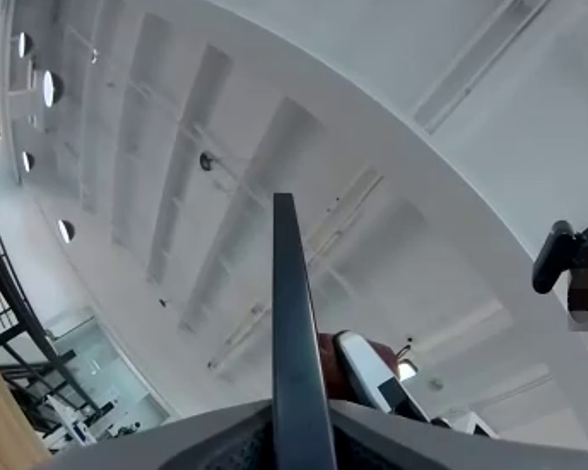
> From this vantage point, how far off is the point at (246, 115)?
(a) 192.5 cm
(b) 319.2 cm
(b) 319.2 cm
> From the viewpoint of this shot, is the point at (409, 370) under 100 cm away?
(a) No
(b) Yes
(a) No
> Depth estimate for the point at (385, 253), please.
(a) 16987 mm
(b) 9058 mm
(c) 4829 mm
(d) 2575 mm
(d) 2575 mm
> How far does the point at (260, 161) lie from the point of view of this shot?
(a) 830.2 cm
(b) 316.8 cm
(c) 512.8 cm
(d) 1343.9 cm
(b) 316.8 cm
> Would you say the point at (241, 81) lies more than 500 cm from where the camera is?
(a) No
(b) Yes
(a) No
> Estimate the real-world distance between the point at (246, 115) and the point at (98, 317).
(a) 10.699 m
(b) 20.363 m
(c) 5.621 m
(c) 5.621 m
